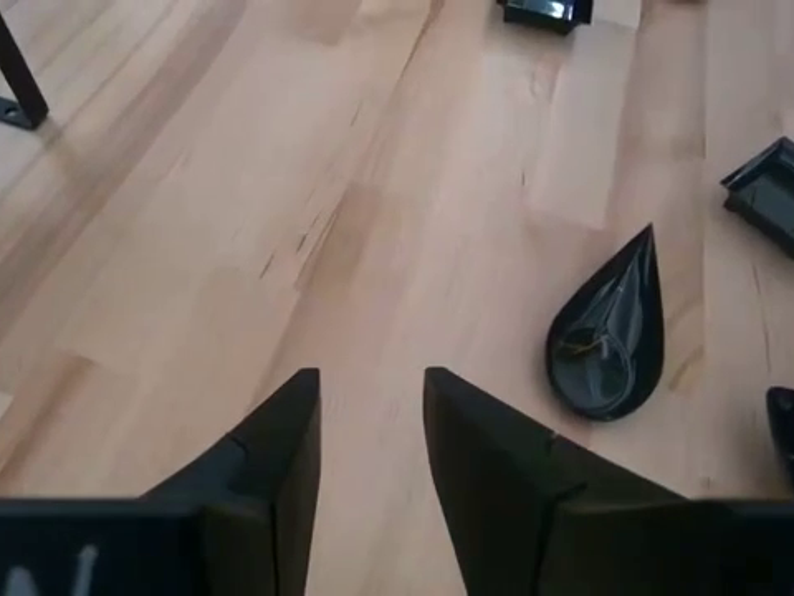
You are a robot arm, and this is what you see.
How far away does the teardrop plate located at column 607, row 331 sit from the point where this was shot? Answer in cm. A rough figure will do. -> 23 centimetres
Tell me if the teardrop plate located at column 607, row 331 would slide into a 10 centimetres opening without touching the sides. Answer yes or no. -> yes
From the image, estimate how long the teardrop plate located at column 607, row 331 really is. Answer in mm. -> 71 millimetres
